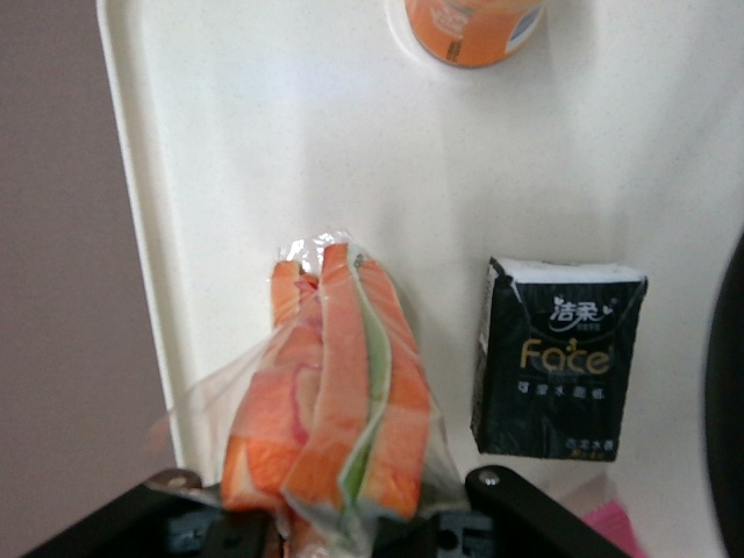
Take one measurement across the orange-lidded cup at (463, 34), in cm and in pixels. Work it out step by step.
Physical size: about 4.1 cm
Opposite edges: (414, 34), (530, 34)
Size in the image = 530 - 414 = 116 px
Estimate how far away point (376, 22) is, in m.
0.168
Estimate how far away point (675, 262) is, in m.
0.178
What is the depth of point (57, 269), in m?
0.193
